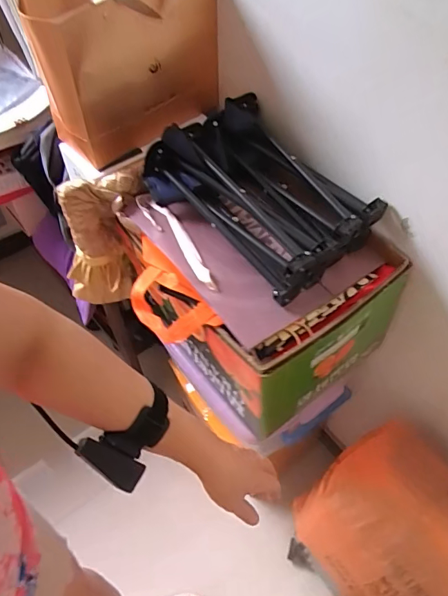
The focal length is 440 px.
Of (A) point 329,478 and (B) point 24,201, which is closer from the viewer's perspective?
(A) point 329,478

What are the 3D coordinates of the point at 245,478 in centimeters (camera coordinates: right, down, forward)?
(2.6, 21.1, 52.8)

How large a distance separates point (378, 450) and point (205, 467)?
1.349 feet

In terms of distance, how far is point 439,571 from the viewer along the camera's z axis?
67.1 centimetres

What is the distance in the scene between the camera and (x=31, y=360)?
15.07 inches

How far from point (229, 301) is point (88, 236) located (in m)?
0.307

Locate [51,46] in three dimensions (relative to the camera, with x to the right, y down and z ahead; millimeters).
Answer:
(-240, -351, 609)

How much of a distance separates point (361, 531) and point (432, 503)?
123 millimetres

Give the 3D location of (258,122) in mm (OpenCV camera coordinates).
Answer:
(57, -294, 734)

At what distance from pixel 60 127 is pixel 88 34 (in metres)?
0.188

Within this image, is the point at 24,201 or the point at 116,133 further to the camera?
the point at 24,201

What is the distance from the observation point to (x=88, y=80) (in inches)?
26.19

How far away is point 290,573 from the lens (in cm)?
115.8

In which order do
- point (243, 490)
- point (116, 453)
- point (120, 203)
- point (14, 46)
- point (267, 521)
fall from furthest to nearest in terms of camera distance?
1. point (267, 521)
2. point (14, 46)
3. point (120, 203)
4. point (243, 490)
5. point (116, 453)

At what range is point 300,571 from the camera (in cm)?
115.7

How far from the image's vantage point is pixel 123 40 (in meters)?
0.667

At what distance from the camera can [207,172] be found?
0.679m

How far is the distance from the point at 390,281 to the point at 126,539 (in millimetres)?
1098

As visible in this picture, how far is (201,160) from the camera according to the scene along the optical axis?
0.687 meters

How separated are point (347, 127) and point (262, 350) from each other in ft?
2.074

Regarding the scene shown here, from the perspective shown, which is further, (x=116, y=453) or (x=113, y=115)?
(x=113, y=115)

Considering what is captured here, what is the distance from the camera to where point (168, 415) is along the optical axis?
457mm

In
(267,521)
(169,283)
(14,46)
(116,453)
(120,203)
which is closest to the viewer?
(116,453)
